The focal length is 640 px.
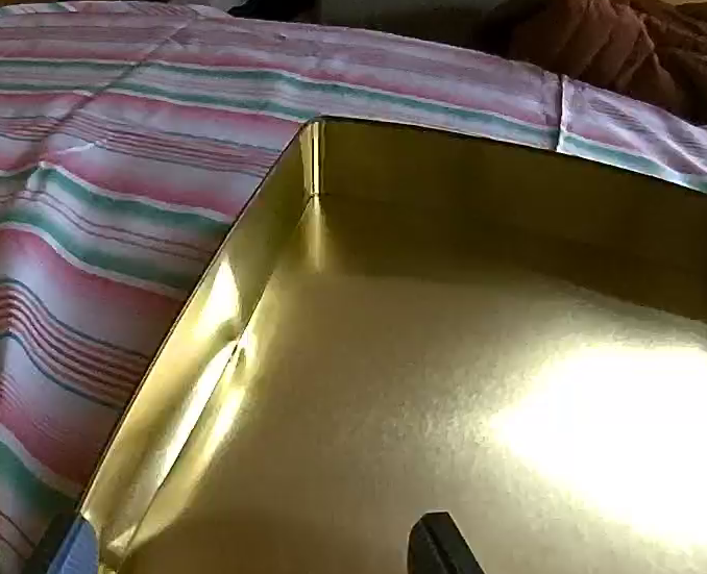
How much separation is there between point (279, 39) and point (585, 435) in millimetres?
440

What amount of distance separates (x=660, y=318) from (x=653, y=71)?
30.1 centimetres

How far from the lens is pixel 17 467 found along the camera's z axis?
22.4cm

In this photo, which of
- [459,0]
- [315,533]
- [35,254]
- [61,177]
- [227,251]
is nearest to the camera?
[315,533]

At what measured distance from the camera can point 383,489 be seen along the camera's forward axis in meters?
0.24

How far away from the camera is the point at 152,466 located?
0.738 feet

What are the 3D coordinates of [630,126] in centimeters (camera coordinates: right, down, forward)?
(22.2, -12.9, 46.6)

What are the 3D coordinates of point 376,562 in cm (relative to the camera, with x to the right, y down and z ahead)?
(1.1, 9.9, 21.8)

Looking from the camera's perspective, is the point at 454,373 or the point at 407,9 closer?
the point at 454,373

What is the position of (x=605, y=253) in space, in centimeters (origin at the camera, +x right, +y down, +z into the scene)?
(14.5, -2.1, 34.9)

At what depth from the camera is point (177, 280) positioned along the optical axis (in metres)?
0.32

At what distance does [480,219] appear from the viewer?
360 millimetres

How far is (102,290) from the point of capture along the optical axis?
0.32m

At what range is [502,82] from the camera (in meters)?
0.50

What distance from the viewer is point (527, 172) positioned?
13.22 inches

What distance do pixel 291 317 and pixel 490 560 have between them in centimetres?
14.5

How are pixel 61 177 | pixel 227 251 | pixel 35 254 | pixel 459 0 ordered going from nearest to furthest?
pixel 227 251 < pixel 35 254 < pixel 61 177 < pixel 459 0

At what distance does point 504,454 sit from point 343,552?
3.12 inches

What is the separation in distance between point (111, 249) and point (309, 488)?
185 mm

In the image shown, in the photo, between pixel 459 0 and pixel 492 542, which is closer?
pixel 492 542

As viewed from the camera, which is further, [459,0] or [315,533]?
[459,0]

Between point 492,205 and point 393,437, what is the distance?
15.5 cm

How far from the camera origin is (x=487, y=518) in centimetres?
23.3
